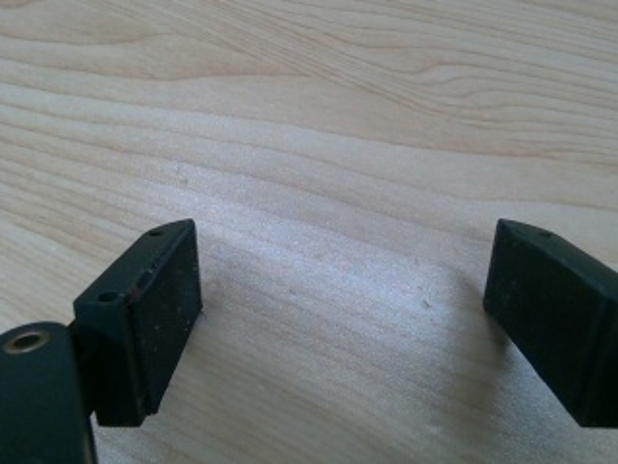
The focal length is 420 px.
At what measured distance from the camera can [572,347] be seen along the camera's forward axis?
68 millimetres

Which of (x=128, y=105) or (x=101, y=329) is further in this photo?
(x=128, y=105)

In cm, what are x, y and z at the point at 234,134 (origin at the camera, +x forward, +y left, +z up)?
(13.1, 2.3, 3.1)

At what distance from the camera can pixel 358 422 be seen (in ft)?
0.310

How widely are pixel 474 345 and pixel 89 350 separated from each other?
0.084 meters

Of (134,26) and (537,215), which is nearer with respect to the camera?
(537,215)

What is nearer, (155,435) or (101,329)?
(101,329)

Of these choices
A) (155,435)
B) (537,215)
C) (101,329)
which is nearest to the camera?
(101,329)

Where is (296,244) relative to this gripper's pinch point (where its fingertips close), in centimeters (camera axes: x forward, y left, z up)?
(0.2, 1.2, 0.3)

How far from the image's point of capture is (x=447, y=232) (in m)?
0.116

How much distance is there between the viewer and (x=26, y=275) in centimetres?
11.0

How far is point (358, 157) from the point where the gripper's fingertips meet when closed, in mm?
33

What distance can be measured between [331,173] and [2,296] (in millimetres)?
94

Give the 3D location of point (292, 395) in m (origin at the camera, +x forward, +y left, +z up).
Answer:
(0.097, 0.004, -0.038)

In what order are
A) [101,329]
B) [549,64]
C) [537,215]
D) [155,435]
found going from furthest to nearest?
[549,64]
[537,215]
[155,435]
[101,329]

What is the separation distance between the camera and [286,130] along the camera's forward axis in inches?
5.19

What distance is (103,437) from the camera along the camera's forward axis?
0.087 meters

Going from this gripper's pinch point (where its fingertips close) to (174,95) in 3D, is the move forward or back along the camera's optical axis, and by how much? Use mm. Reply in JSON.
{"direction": "forward", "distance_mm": 26}

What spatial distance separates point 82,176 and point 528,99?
0.143m

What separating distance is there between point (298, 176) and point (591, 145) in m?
0.092

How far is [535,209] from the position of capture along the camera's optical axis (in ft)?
0.393

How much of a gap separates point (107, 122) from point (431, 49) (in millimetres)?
113

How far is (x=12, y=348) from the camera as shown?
5.8cm

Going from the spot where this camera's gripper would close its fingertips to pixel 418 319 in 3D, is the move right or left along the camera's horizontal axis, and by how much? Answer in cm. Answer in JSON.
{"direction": "right", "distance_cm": 1.9}

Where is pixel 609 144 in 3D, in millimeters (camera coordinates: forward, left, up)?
(131, -94, 28)

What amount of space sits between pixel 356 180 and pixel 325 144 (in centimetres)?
1.6

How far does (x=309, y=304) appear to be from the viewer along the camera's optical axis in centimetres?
10.7
